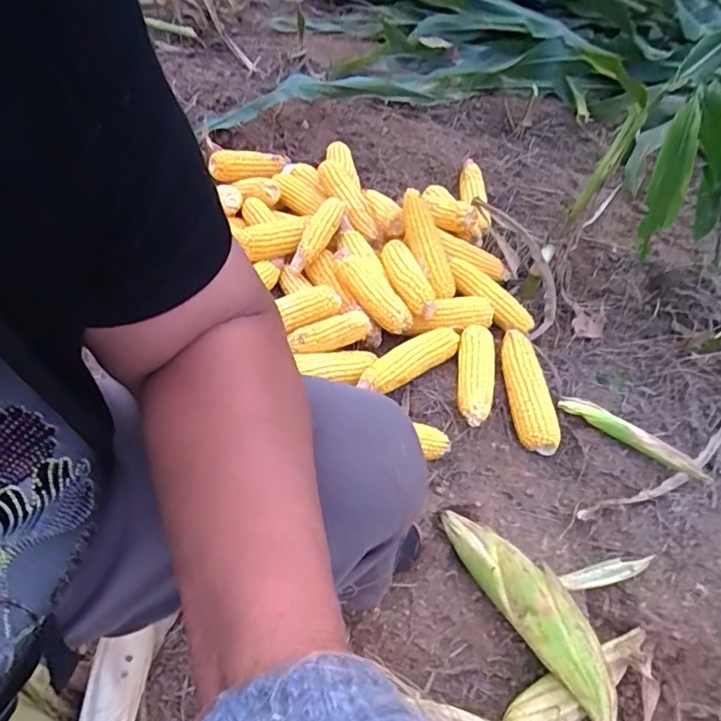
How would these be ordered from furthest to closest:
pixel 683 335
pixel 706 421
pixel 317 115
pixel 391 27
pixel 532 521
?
pixel 391 27
pixel 317 115
pixel 683 335
pixel 706 421
pixel 532 521

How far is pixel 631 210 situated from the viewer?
1237mm

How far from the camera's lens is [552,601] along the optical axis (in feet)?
2.073

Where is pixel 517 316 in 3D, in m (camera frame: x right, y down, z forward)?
(0.272, -0.076, 0.972)

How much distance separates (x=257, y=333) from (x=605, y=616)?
25.14 inches

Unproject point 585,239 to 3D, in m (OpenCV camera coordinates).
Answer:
(0.472, -0.254, 1.178)

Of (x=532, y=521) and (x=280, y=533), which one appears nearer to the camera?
(x=280, y=533)

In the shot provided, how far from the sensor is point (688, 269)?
110.4 centimetres

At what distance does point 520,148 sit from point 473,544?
101.1 cm

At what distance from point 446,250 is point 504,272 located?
0.381ft

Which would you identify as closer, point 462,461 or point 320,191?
point 462,461

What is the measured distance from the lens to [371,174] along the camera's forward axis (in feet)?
4.090

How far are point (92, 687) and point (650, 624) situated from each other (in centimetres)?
64.7

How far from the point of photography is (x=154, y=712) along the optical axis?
1.993 feet

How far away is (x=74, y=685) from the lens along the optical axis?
0.600m

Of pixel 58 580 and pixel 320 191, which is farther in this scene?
pixel 320 191

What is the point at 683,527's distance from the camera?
2.581 ft

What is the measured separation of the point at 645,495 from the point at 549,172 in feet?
2.625

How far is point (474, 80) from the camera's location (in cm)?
158.7

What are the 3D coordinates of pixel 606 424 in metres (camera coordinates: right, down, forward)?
(0.376, 0.098, 0.860)

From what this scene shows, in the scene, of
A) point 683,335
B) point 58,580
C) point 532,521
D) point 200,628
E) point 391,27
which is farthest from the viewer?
point 391,27

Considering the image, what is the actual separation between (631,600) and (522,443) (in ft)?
0.823

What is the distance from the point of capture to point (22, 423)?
0.231 m
